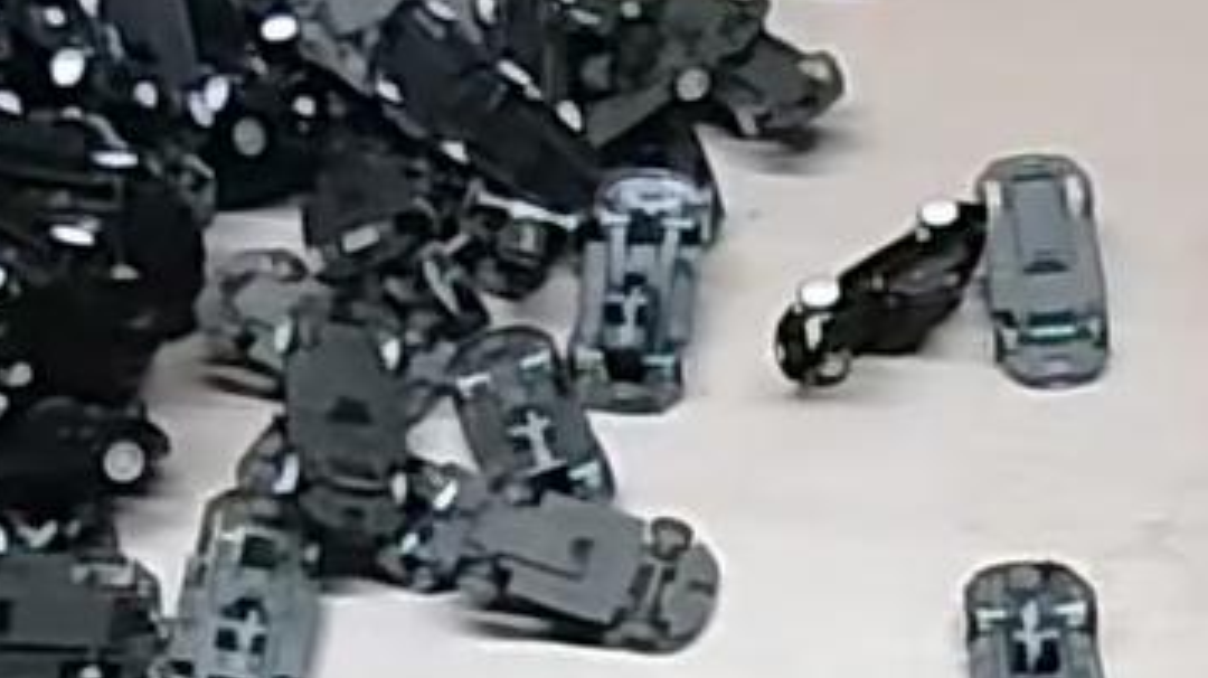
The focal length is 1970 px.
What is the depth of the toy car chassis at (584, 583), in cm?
47.0
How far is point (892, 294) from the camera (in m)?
0.503
